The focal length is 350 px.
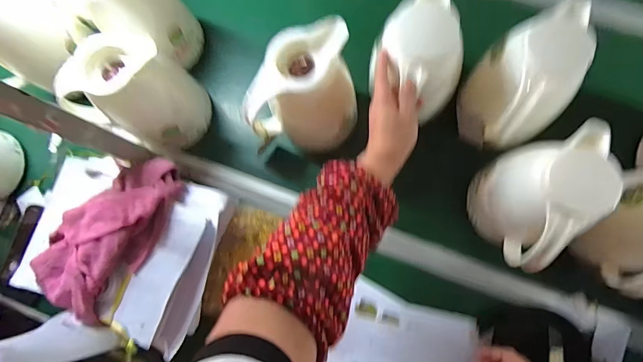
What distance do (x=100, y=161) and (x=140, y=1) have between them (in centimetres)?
24.9

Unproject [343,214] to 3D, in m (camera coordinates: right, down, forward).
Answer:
(0.025, 0.036, 0.381)

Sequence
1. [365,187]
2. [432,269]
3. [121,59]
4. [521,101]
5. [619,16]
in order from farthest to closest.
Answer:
[619,16], [432,269], [121,59], [521,101], [365,187]

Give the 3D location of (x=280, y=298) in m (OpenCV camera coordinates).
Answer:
(-0.035, 0.103, 0.312)

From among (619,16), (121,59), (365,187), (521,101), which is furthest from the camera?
(619,16)

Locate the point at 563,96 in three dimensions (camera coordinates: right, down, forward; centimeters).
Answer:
(33.4, -11.6, 47.4)

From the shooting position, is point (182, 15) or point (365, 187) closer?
point (365, 187)

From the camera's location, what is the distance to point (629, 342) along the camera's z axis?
0.534m

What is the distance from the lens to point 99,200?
0.498 m

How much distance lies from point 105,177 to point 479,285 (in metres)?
0.608

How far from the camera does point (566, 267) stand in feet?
1.848

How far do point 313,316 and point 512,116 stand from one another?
0.364m

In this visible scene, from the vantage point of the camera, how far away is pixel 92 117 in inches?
22.46

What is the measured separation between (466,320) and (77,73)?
2.229 feet

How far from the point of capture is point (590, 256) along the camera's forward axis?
0.508 meters

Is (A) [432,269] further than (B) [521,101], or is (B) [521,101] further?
(A) [432,269]

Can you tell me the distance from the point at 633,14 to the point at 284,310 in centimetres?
83.2

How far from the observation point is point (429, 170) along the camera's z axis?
2.078 feet

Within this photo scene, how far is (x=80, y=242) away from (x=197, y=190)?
161 mm

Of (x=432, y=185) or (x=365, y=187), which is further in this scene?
(x=432, y=185)

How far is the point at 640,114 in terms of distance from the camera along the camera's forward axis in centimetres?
59.1

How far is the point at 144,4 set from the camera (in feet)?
1.780

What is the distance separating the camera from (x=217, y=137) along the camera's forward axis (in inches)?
26.08
